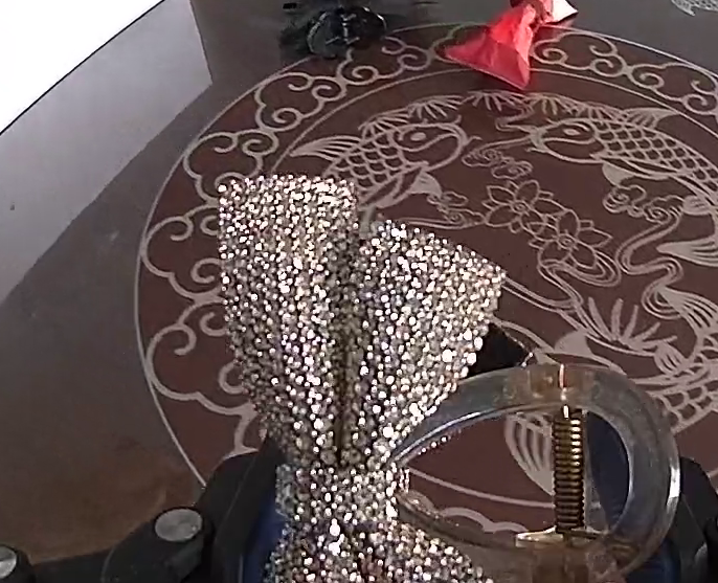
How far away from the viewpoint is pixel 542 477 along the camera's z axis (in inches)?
7.62

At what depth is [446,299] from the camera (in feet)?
0.321

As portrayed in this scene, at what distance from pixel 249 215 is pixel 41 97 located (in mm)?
341

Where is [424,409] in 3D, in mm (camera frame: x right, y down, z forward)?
(9, 18, 94)

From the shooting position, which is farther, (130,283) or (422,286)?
(130,283)

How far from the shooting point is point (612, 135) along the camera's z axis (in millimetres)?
282

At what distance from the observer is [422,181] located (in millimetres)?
278

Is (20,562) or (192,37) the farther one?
(192,37)

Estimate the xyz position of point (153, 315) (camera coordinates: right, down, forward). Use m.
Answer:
(-0.082, 0.010, 0.248)

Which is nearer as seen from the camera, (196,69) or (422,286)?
(422,286)

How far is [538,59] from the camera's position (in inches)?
12.70

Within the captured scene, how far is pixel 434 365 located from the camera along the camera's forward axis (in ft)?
0.312

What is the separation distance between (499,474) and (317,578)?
0.396ft

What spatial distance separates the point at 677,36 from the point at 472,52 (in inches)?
5.56

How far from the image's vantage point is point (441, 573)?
0.299 ft

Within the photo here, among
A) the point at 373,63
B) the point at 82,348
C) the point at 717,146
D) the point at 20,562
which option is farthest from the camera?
the point at 373,63

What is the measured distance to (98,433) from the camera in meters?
0.219

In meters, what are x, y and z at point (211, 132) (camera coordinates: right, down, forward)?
(-0.076, -0.079, 0.315)

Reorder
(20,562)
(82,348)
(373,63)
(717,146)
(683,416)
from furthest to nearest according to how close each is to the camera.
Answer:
(373,63) → (717,146) → (82,348) → (683,416) → (20,562)

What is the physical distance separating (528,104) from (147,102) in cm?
20.9

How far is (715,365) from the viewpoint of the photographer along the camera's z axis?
0.672 feet

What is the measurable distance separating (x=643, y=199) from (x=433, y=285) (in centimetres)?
19.6

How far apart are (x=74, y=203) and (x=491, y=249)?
0.202 metres
